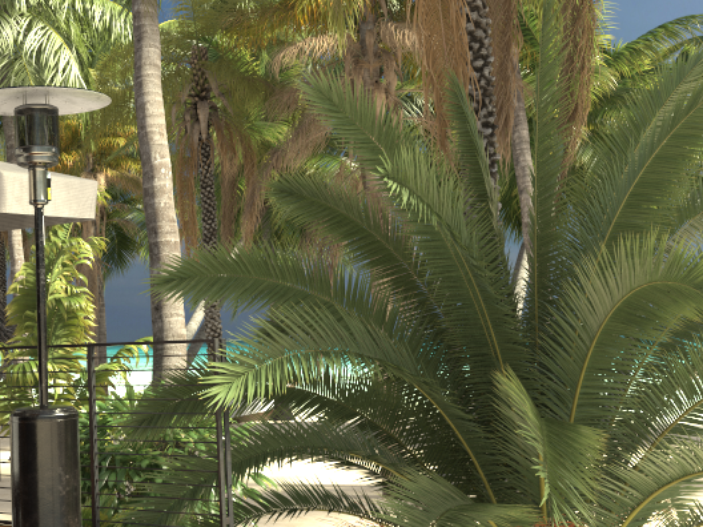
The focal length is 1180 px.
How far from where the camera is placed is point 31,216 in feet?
21.7

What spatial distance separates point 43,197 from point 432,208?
2.01m

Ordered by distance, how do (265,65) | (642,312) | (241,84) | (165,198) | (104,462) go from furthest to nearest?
(265,65)
(241,84)
(165,198)
(104,462)
(642,312)

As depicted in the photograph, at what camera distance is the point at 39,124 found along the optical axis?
532 cm

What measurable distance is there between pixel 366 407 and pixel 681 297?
2.64 m

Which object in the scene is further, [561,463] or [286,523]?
[286,523]

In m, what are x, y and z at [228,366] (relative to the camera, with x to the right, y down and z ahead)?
(-0.61, 0.50, 5.79)

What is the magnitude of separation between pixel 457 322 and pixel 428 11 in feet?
9.66

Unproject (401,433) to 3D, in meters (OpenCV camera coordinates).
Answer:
(0.31, 1.08, 7.66)

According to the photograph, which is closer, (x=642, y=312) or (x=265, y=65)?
(x=642, y=312)

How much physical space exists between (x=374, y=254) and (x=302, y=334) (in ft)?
6.48

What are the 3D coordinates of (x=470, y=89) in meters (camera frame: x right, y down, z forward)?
(0.98, -1.43, 9.79)

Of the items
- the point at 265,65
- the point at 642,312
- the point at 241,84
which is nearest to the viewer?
the point at 642,312

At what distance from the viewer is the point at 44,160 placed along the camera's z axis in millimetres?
5277

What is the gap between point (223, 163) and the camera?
24.1 metres

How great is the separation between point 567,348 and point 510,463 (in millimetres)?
747

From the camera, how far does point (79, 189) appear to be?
20.4 feet

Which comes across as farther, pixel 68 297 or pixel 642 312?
pixel 68 297

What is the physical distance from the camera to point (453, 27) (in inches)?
357

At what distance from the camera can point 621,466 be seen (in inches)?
279

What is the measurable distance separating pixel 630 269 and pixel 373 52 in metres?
15.8

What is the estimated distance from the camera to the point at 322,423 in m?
6.99

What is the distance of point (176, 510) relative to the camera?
6268 millimetres
